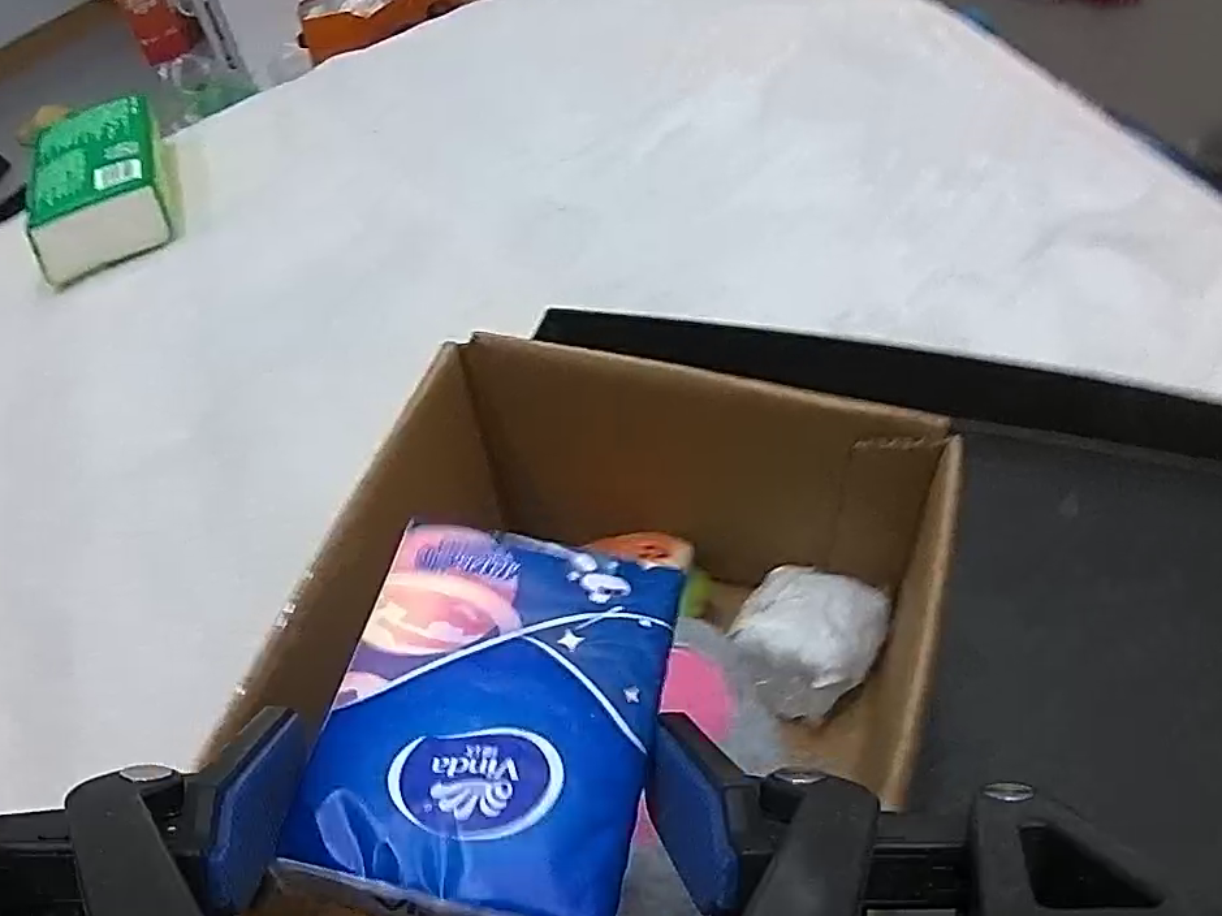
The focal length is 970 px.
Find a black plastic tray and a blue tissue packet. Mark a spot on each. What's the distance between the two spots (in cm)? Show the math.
Black plastic tray: at (1218, 627), depth ~ 24.3 cm
Blue tissue packet: at (474, 774), depth ~ 12.8 cm
Difference in the image plane ~ 24.2 cm
Depth difference = 24.3 - 12.8 = 11.5 cm
Total distance = sqrt(difference in the image plane**2 + depth difference**2) = sqrt(24.2**2 + 11.5**2) = 26.8 cm
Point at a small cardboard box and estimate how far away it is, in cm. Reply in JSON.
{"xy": [539, 440], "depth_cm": 28.1}
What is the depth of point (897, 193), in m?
0.407
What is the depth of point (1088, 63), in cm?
48.7
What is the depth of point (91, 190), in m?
0.537
